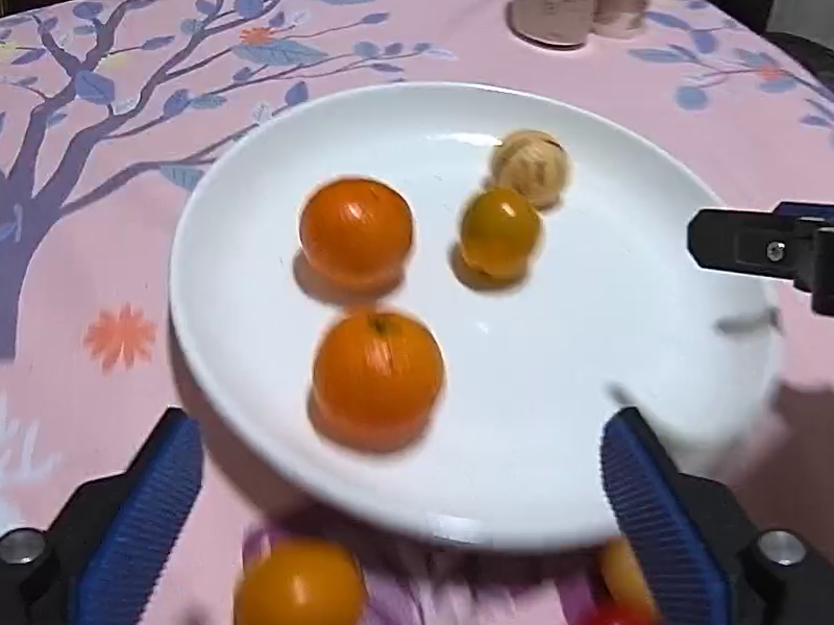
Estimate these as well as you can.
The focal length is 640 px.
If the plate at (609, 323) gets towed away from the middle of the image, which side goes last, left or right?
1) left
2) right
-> 1
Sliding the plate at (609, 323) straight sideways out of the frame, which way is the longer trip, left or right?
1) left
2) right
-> 1
